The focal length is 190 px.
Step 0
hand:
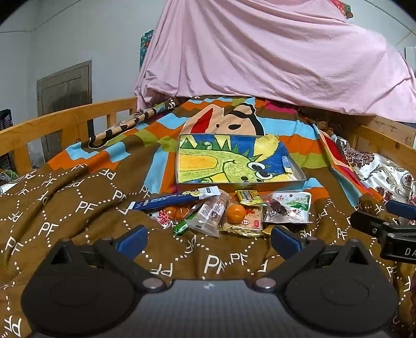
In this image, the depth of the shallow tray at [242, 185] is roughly 18.4 inches.
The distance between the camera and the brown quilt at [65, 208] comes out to 10.0 inches.
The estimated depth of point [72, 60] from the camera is 44.3 inches.
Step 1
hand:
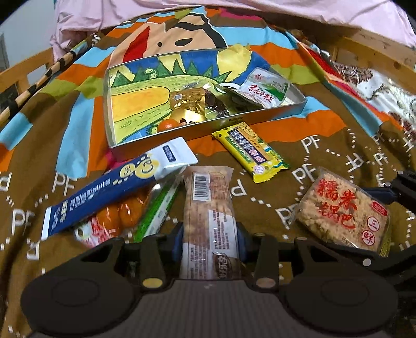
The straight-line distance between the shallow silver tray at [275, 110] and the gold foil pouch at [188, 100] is 5.9 inches.
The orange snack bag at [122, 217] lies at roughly 6.3 inches from the camera.
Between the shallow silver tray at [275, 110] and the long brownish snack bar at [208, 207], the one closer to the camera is the long brownish snack bar.
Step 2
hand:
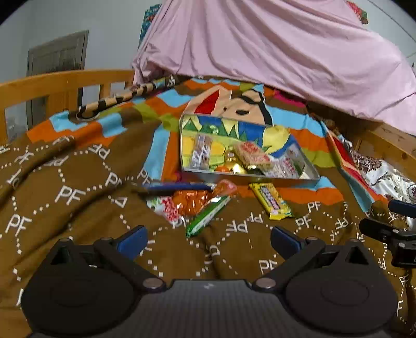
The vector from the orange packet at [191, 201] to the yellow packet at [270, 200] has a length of 6.5 inches.
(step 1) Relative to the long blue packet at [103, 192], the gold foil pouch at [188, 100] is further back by 6.3 inches.
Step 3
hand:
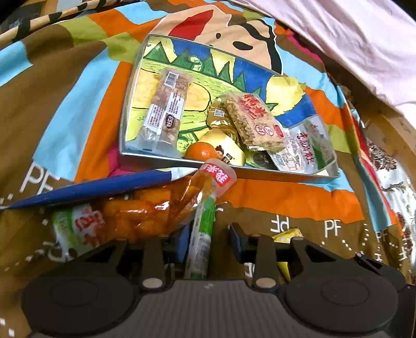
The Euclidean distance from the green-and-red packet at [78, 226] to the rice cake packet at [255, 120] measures 9.4 inches.
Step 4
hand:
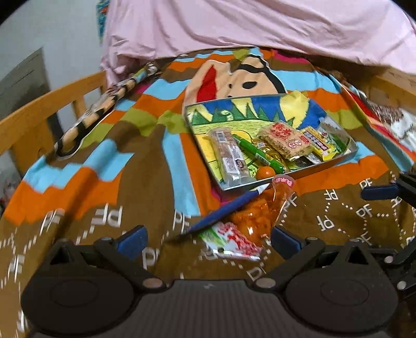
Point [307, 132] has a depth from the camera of 15.4 inches.
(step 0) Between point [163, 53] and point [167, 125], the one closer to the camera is point [167, 125].
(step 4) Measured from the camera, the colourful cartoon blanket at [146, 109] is 15.5 inches away.
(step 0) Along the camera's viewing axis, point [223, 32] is 31.8 inches out.
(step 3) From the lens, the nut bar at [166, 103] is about 7.9 inches away.
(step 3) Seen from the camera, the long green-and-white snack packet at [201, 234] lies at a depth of 4.9 inches.
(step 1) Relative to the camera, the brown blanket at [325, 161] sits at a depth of 9.2 inches.
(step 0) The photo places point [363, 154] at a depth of 21.5 inches.
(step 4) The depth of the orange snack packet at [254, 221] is 9.1 inches.
